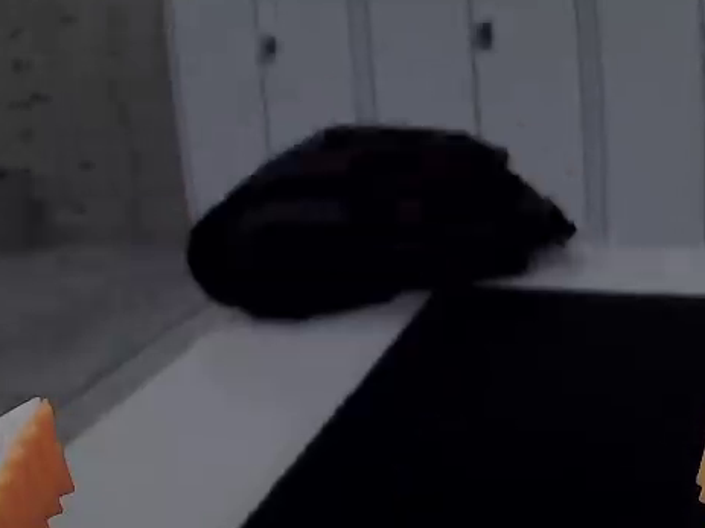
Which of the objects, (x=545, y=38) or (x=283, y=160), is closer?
(x=283, y=160)

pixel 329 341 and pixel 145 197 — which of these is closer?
pixel 329 341

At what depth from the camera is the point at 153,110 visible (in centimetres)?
409.8

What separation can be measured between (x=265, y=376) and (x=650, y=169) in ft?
9.945

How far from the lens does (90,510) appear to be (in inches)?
21.72

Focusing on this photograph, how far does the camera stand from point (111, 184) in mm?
4311

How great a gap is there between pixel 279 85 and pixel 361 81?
40.0 cm

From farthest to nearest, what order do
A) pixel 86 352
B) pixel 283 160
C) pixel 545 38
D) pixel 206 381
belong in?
1. pixel 545 38
2. pixel 86 352
3. pixel 283 160
4. pixel 206 381

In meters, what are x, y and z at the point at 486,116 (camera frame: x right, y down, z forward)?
(0.579, -0.645, 3.580)

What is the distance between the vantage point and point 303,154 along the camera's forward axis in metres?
1.076

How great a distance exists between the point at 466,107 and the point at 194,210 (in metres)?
1.491

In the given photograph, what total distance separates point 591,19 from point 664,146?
2.077ft

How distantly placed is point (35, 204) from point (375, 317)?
4.078 metres

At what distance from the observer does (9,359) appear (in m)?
2.814

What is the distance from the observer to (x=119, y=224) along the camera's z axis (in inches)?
172.35

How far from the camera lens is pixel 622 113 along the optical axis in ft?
11.083

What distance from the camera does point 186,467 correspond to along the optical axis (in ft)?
1.986

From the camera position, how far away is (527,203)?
97.8 cm

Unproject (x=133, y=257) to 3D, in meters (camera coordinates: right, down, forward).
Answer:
(-1.117, -0.035, 4.143)

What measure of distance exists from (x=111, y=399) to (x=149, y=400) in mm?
1789

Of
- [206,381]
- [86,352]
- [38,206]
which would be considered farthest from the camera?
[38,206]

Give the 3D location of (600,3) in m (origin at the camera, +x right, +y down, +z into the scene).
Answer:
(1.027, -1.100, 3.235)

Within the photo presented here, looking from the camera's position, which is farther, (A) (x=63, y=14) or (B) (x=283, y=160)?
(A) (x=63, y=14)
